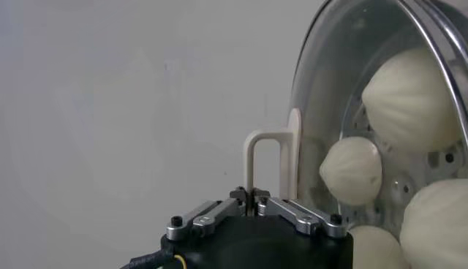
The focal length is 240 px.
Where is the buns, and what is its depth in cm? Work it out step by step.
Position in the image: (351, 170)
Edges: (351, 137), (351, 205)
Size in pixels = 205 - 137 = 68 px
Real size ~ 7.6 cm
Distance from the camera = focal length * real size / size in pixels = 240 * 7.6 / 68 = 26.8 cm
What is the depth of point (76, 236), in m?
0.54
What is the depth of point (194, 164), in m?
0.52
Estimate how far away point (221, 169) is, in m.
0.53
